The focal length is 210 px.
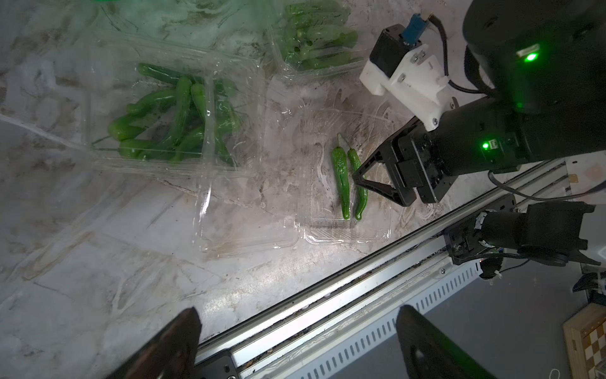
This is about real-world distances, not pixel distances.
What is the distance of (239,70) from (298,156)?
141mm

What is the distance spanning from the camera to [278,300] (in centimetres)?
31.5

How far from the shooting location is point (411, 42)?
0.185 m

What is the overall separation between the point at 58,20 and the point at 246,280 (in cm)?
37.0

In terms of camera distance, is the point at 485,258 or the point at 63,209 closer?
the point at 63,209

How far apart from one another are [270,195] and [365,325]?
257 millimetres

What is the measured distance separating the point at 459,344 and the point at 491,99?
1.484ft

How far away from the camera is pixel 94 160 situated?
0.836ft

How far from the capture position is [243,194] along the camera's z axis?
0.303 metres

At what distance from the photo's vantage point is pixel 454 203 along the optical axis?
41.7 centimetres

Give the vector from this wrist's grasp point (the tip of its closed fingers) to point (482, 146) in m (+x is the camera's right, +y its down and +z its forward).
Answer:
(0.139, -0.085, 0.066)

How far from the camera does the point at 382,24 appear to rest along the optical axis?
1.224 ft

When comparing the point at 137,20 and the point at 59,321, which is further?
the point at 137,20

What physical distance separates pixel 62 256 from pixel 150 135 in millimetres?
164

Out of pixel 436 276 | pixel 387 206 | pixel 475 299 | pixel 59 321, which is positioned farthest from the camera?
pixel 475 299

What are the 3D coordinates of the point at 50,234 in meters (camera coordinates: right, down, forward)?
(-0.285, 0.041, 0.242)

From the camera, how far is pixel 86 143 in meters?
0.253

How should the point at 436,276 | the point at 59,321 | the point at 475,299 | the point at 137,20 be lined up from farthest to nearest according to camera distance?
the point at 475,299
the point at 436,276
the point at 137,20
the point at 59,321

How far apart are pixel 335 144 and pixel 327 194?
7.6 centimetres

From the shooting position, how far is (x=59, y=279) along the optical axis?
244mm

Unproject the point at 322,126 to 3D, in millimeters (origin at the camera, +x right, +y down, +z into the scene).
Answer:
(37, -103, 339)

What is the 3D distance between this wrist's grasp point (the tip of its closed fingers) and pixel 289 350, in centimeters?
27.8

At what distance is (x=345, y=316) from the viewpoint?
34.6 cm

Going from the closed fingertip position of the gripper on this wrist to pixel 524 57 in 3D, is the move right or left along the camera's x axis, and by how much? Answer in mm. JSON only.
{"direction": "right", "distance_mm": 109}

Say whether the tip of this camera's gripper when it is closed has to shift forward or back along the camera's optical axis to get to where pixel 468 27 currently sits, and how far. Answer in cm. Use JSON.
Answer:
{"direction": "forward", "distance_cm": 2.5}

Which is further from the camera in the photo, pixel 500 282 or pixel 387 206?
pixel 500 282

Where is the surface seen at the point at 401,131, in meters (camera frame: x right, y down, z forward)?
(0.098, -0.058, 0.204)
